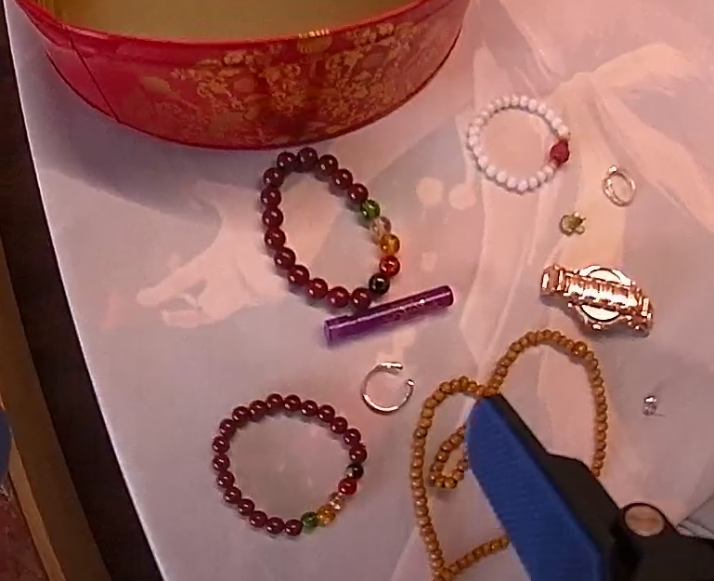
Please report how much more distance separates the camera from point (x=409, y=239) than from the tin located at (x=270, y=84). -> 6 centimeters.
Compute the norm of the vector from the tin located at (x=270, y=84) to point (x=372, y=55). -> 4 centimeters.
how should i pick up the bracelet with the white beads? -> grip it gently by a few beads and lift slowly so the string doesn't get stretched.
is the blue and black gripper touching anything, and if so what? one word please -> beads
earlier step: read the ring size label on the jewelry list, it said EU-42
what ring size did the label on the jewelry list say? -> size EU-42
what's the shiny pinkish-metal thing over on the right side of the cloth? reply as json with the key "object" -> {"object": "watch"}
